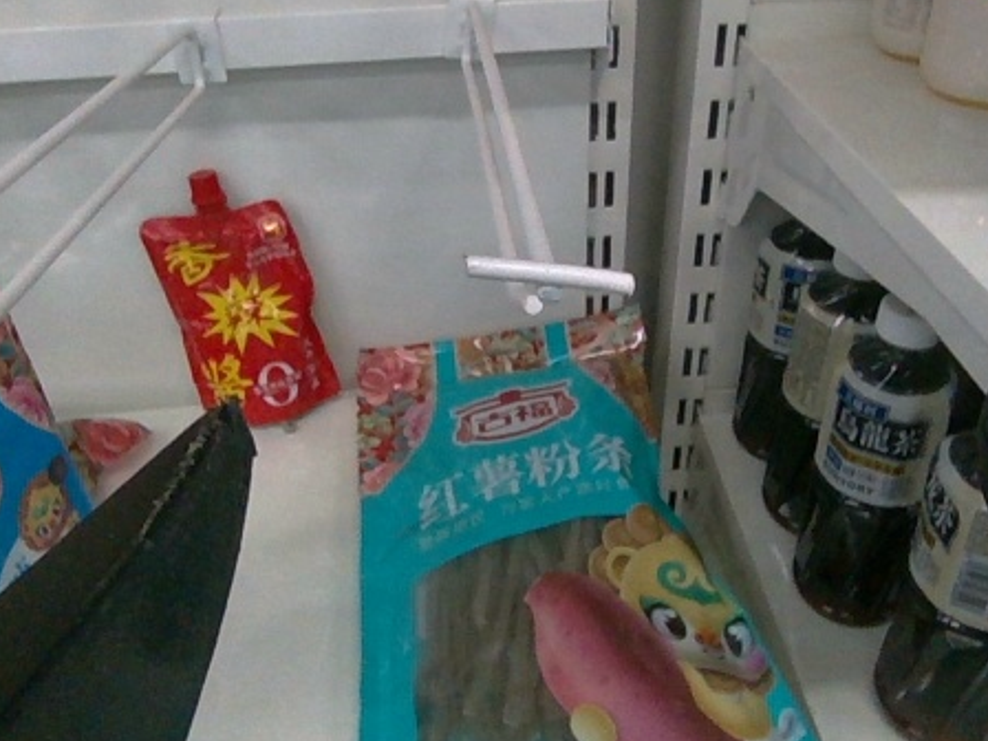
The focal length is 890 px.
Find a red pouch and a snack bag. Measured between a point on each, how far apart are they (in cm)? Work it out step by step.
Red pouch: pixel (232, 270), depth ≈ 56.2 cm
Snack bag: pixel (545, 611), depth ≈ 41.5 cm
Gap in the image plane ≈ 25.1 cm
Depth gap = 56.2 - 41.5 = 14.7 cm
Distance = √(gap in the image plane² + depth gap²) = √(25.1² + 14.7²) = 29.1 cm
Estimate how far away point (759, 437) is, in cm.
63.0
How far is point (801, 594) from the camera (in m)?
0.54
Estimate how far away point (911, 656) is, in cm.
44.3
